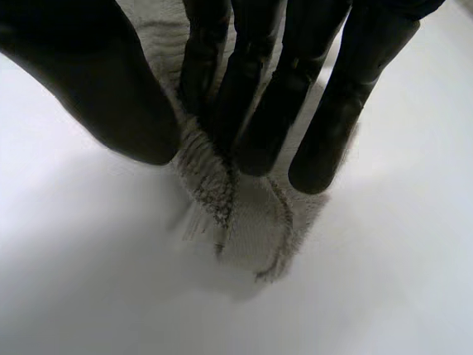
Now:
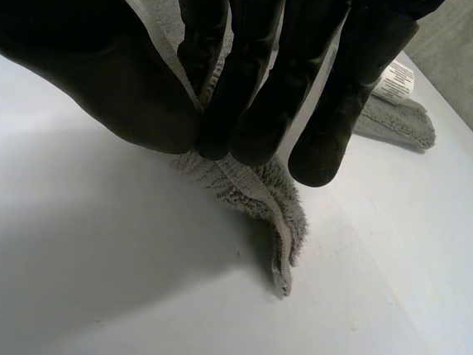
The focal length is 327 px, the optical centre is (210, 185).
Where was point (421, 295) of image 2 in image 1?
[432, 285]
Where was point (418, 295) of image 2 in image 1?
[429, 285]
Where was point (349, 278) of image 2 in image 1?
[351, 273]
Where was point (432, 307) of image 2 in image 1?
[444, 295]
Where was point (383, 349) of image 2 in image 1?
[380, 339]
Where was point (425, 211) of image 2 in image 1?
[452, 194]
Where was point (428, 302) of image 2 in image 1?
[440, 291]
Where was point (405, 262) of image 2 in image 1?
[418, 252]
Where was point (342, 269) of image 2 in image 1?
[344, 264]
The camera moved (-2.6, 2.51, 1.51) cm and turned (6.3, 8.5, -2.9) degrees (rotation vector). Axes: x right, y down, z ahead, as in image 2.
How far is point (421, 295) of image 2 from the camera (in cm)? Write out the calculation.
Match in image 1: (432, 285)
Lens distortion: small
Without the rotation = (432, 285) rotated by (-6.3, -8.5, 2.9) degrees = (369, 325)
Shift in x = 369 - 421 = -52 px
Pixels from centre = 369 - 210 = 159 px
Depth = (focal length * move right - pixels from centre * move ahead) / shift = (327 * (-2.6) - 159 * 1.51) / (-52) = (-850.2 - 240.09) / (-52) = -1090.29 / (-52) = 21.0 cm
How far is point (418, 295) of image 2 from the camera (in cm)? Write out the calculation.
Match in image 1: (429, 285)
Lens distortion: small
Without the rotation = (429, 285) rotated by (-6.3, -8.5, 2.9) degrees = (366, 325)
Shift in x = 366 - 418 = -52 px
Pixels from centre = 366 - 210 = 156 px
Depth = (focal length * move right - pixels from centre * move ahead) / shift = (327 * (-2.6) - 156 * 1.51) / (-52) = (-850.2 - 235.56) / (-52) = -1085.76 / (-52) = 20.9 cm
